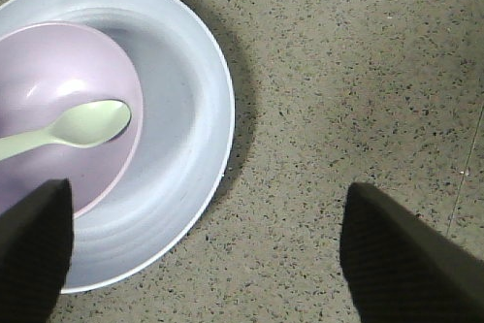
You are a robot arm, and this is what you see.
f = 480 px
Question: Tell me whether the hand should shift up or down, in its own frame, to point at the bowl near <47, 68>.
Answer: To aim directly at the bowl near <47, 68>, the end effector must shift, in its own frame, down.

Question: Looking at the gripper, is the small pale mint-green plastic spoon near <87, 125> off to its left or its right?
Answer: Left, that's it.

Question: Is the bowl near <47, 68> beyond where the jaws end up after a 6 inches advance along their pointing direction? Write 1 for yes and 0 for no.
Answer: 1

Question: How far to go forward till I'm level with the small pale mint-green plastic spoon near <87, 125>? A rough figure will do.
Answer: 20 centimetres ahead.

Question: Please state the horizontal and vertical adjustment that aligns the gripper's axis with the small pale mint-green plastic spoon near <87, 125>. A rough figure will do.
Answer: Go 8 centimetres to the left and 7 centimetres down.

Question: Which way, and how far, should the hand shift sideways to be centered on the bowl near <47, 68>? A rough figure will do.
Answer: Around 12 centimetres to the left.

